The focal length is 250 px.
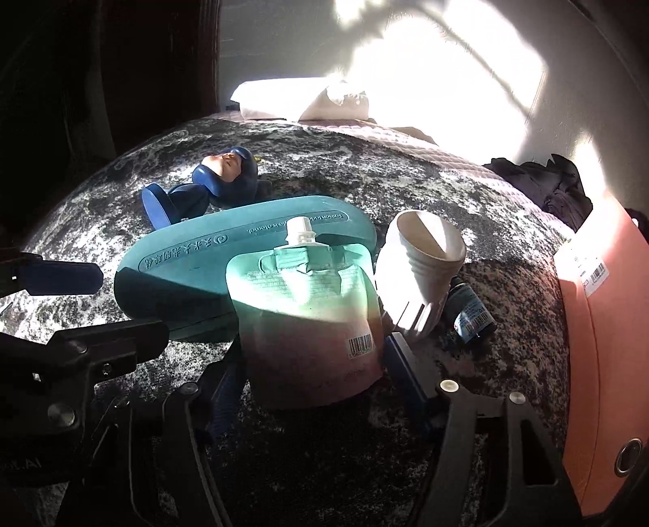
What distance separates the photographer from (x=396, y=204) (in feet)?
0.734

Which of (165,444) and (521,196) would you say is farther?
(521,196)

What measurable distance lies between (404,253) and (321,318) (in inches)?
1.86

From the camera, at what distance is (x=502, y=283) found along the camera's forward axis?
0.571 ft

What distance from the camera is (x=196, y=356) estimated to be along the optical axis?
4.51 inches

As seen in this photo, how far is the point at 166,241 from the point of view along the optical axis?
4.54 inches

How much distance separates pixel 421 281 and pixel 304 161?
201mm

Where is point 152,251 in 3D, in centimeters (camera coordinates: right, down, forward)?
(-8.8, -1.3, 11.0)

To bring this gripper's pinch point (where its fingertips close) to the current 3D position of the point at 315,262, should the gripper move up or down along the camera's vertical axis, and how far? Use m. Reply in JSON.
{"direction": "up", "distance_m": 0.042}

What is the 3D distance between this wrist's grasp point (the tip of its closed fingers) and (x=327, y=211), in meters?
0.077

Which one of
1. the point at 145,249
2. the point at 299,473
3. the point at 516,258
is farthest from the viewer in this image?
the point at 516,258

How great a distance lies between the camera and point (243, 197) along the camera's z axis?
0.180 m

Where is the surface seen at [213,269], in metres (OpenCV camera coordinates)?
(-0.050, -0.002, 0.111)

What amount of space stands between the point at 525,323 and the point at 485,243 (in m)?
0.090

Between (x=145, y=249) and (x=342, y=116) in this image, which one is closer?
(x=145, y=249)

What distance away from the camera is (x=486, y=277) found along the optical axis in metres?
0.176

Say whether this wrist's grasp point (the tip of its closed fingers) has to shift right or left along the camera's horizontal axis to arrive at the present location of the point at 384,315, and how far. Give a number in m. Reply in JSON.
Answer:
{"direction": "right", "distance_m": 0.033}

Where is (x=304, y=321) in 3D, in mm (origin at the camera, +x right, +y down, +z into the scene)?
(-6, 19, 103)

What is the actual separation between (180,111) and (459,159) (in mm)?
911

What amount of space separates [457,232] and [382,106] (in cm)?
49.8

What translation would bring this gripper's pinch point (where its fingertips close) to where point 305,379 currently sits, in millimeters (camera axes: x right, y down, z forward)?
(-7, 7, -31)

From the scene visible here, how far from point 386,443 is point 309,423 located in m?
0.040

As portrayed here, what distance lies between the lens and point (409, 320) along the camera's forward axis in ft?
0.406

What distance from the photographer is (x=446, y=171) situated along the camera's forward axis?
0.299 metres

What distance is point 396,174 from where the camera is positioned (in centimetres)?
26.0

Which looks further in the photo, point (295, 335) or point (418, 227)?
point (418, 227)

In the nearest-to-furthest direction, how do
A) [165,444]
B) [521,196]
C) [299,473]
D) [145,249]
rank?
[165,444] → [299,473] → [145,249] → [521,196]
